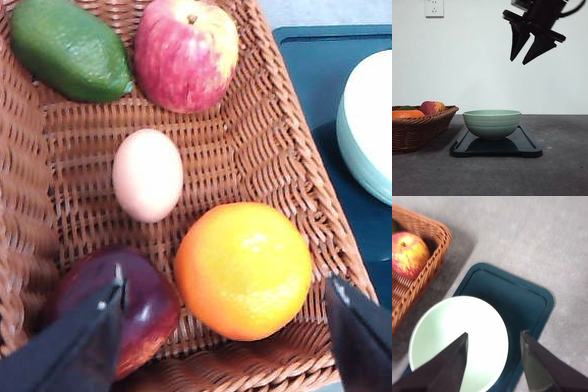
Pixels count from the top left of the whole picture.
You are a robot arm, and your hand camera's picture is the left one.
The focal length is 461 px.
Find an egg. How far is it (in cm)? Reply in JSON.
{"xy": [148, 175], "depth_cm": 27.3}
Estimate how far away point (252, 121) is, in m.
0.334
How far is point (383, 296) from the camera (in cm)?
33.4
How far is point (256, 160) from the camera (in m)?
0.327
